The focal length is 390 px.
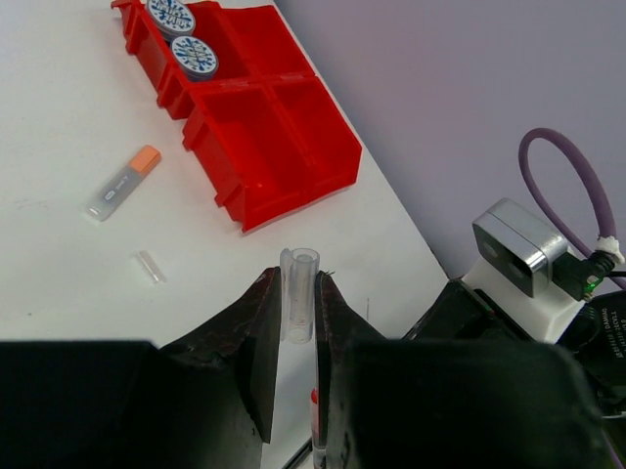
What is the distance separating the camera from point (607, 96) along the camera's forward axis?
0.523m

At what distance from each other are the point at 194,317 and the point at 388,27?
591 millimetres

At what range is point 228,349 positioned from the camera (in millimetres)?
74

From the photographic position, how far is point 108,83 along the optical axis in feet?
1.612

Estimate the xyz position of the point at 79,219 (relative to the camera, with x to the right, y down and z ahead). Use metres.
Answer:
(-0.252, -0.020, 0.410)

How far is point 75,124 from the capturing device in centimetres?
44.7

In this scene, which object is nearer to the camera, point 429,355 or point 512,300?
point 429,355

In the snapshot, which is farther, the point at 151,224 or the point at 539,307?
the point at 151,224

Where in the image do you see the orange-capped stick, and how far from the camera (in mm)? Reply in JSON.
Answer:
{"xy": [123, 182], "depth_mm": 441}

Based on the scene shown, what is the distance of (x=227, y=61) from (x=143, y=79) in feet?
0.389

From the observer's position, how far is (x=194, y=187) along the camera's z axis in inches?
19.90

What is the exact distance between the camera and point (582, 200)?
0.588 meters

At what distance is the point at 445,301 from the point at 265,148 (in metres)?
0.414

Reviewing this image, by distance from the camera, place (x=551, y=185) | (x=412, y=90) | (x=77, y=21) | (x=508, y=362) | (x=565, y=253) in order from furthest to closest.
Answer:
(x=412, y=90) > (x=551, y=185) > (x=77, y=21) > (x=565, y=253) > (x=508, y=362)

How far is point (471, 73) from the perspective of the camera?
2.037 ft

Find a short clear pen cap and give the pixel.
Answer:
(298, 291)

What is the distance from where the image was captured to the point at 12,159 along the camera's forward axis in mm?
395

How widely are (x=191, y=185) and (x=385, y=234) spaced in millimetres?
350

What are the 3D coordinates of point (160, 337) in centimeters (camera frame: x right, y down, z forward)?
(-16.4, 10.7, 41.2)
